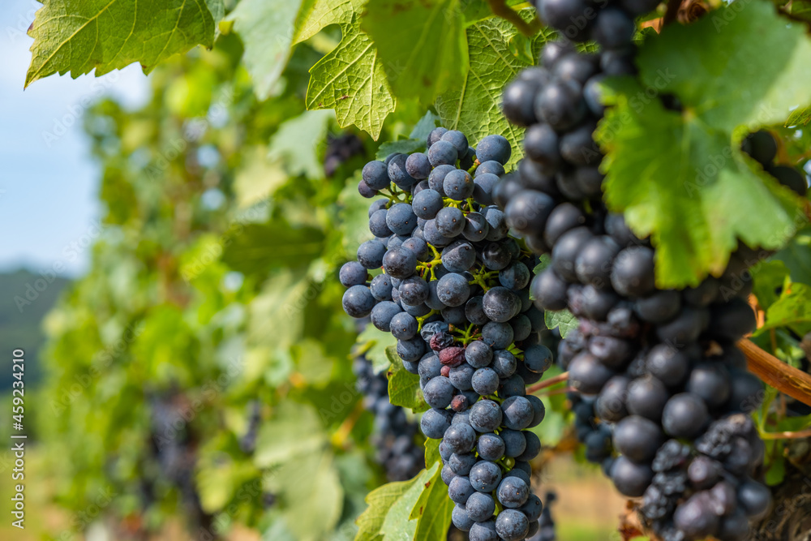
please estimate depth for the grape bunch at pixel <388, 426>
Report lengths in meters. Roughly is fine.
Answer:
About 0.74 m
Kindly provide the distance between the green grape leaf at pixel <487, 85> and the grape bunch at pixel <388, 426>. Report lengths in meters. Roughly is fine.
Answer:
About 0.35 m
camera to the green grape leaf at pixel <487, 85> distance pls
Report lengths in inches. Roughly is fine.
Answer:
About 19 in
